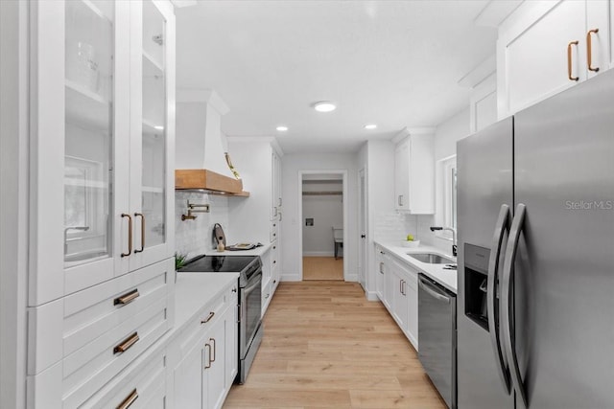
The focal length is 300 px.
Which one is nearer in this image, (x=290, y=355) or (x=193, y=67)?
(x=193, y=67)

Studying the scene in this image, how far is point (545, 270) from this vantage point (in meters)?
0.90

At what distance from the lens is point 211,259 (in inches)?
120

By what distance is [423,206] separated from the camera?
12.8 feet

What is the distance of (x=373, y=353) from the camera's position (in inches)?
112

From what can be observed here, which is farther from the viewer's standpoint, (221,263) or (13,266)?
(221,263)

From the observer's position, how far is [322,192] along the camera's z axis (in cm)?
895

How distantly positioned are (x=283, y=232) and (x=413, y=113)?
3.15m

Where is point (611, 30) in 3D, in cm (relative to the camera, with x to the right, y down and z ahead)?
(99, -57, 98)

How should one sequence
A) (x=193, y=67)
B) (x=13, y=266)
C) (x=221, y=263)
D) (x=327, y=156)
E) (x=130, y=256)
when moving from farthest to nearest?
(x=327, y=156) → (x=221, y=263) → (x=193, y=67) → (x=130, y=256) → (x=13, y=266)

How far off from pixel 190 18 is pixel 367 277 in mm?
3918

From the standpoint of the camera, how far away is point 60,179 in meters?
0.70

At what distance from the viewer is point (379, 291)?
14.3ft

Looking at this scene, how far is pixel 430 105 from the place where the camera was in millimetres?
3000

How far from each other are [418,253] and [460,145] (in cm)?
229

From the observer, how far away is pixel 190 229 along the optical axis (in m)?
3.04

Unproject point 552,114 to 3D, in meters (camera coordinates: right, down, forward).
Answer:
(0.73, -0.27, 0.89)

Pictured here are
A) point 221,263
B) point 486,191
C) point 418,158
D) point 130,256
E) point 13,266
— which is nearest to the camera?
point 13,266

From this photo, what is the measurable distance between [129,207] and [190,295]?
992 millimetres

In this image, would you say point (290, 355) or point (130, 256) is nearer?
point (130, 256)

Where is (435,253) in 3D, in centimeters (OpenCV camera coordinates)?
(146, 56, 344)

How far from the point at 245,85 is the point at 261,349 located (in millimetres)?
2429

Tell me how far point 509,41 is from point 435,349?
2.00 m
